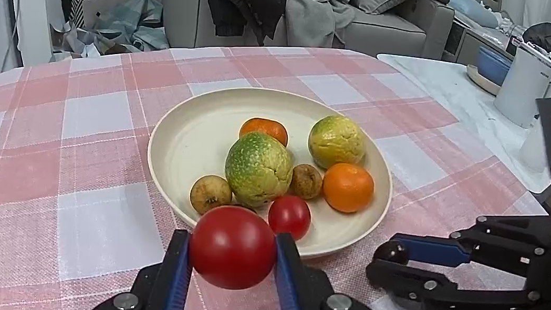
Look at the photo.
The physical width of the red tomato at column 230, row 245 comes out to 3.0 centimeters.
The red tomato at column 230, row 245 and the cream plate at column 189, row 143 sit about 18.0 centimeters from each other.
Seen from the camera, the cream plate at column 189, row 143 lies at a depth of 27.5 centimeters.
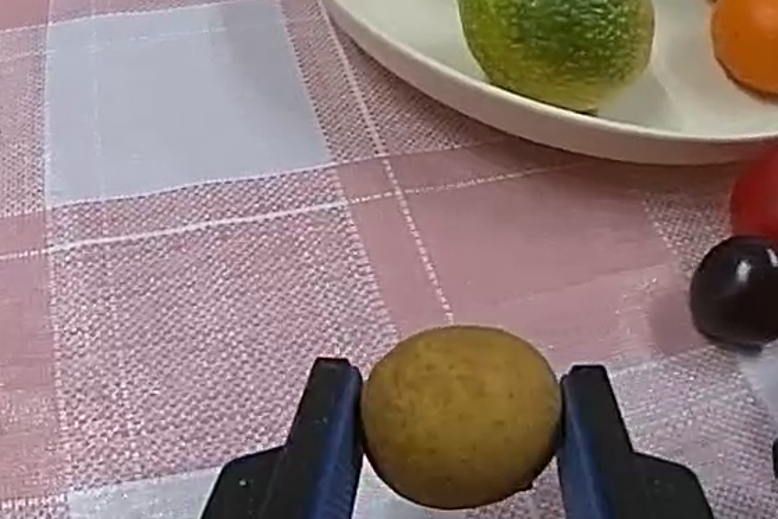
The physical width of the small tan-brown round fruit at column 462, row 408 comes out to 2.6 centimeters.
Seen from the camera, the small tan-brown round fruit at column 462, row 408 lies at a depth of 10.5 centimeters.
